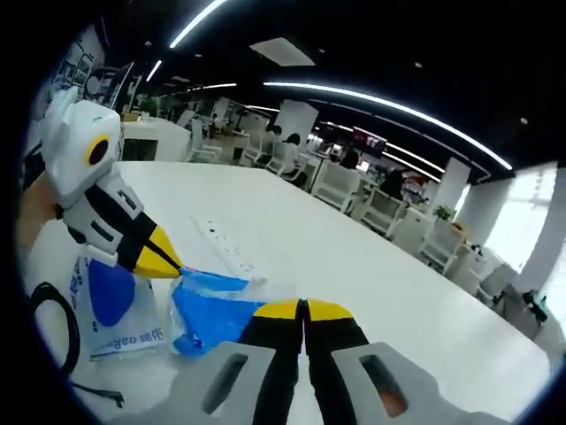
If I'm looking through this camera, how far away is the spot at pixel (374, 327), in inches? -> Roughly 10.5 in.
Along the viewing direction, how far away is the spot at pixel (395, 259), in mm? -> Roughly 571 mm.
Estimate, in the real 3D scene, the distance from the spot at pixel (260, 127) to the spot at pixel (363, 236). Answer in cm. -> Roughly 495.0 cm.
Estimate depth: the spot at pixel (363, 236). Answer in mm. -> Roughly 657 mm.
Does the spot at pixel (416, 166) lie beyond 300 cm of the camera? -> Yep.
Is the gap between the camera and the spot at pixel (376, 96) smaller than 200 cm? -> Nope.
